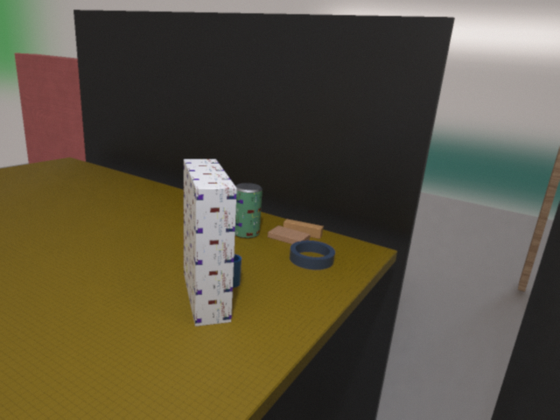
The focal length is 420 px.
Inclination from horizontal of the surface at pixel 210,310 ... 90°
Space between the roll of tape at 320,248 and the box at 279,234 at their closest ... 18 mm
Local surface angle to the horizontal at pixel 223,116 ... 90°
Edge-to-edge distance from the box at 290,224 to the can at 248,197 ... 64 mm
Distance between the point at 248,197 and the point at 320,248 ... 205 mm
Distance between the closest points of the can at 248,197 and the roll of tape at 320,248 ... 112 mm
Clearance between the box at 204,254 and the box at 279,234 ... 218 mm
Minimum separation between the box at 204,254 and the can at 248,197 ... 176 mm
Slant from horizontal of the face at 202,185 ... 1°
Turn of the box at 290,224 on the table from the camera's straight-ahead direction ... 72°
